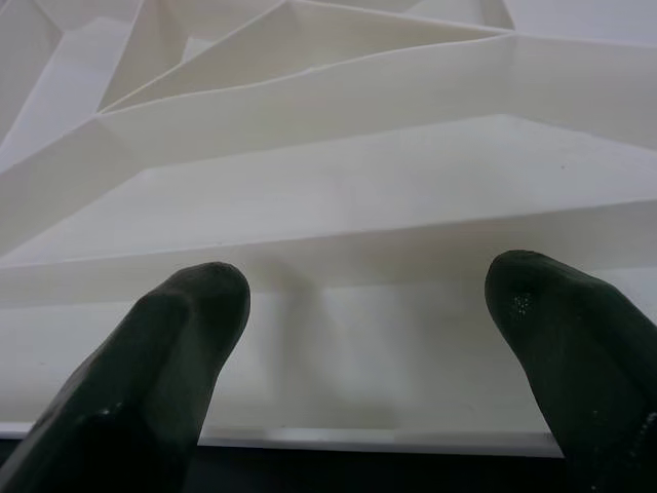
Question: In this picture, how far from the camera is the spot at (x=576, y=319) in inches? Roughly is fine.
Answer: Looks like 3 inches.

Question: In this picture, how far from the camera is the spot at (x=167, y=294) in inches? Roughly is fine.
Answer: Looks like 3 inches.

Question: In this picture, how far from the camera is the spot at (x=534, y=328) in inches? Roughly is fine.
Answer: Looks like 3 inches.

